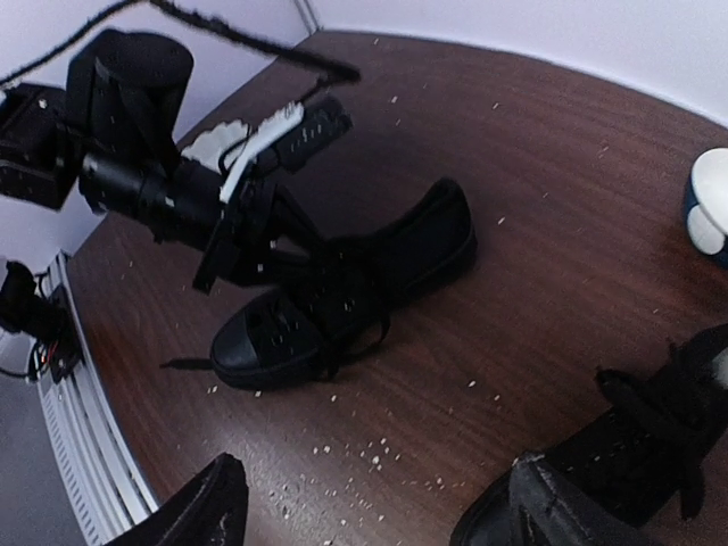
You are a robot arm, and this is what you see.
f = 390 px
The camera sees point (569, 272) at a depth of 0.291m.
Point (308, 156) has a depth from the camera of 0.231m.
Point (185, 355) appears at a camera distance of 0.367m.
